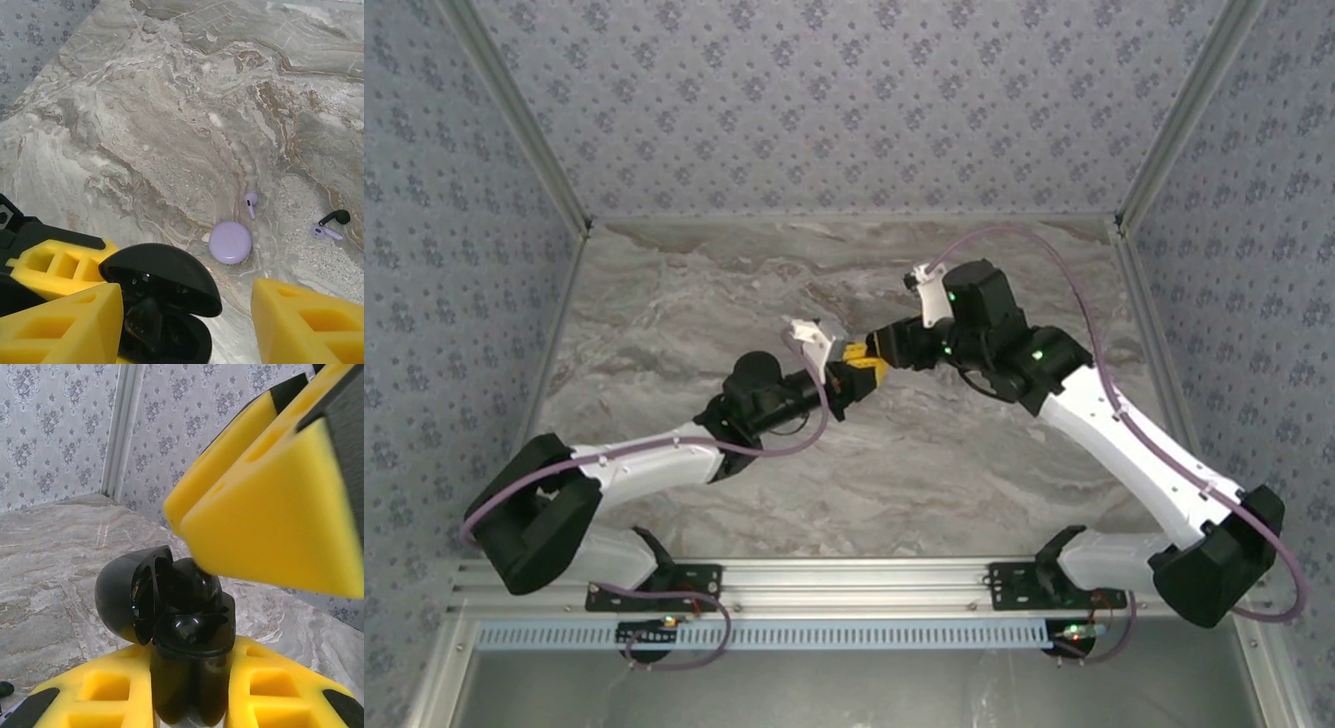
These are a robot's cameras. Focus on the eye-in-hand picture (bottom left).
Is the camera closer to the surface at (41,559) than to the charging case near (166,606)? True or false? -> False
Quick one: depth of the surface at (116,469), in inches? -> 32 inches
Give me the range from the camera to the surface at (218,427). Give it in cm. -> 65 centimeters
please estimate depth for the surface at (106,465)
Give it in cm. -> 80 centimeters
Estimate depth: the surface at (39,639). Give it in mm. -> 348 millimeters
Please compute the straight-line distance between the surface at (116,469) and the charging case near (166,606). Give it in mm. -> 782 millimeters
